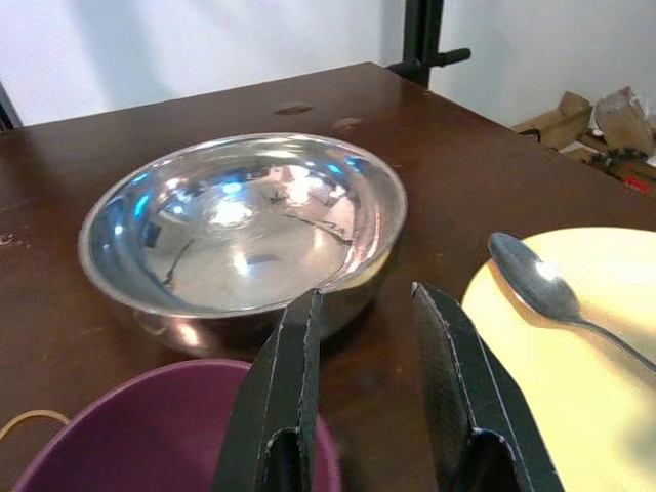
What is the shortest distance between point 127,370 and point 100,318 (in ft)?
0.170

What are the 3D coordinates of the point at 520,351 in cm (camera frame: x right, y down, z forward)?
(10.3, 5.9, 22.6)

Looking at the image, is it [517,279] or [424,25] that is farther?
[424,25]

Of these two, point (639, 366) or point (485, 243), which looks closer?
point (639, 366)

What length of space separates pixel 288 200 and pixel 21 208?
0.889 feet

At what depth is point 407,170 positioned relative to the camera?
15.73 inches

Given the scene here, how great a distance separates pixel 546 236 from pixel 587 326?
0.232ft

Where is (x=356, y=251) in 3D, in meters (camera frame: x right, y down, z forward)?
(0.016, 0.005, 0.258)

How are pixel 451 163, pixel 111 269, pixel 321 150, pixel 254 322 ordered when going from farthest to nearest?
pixel 451 163, pixel 321 150, pixel 111 269, pixel 254 322

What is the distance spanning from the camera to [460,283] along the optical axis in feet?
0.911

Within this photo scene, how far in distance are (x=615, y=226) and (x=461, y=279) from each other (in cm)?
14.1

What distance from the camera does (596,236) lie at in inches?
10.97

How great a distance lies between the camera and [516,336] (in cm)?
23.2

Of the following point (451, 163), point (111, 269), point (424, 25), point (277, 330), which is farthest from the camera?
point (424, 25)

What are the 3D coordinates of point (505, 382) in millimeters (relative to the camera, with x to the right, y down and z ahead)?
(31, 25, 73)

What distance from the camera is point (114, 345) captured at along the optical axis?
0.256 meters

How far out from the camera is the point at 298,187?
0.295 meters

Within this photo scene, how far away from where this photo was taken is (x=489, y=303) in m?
0.248

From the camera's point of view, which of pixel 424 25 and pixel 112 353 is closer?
pixel 112 353

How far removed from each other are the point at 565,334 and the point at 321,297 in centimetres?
19.2

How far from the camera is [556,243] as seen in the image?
277mm

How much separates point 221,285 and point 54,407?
108 millimetres

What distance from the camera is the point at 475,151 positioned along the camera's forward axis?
426 mm
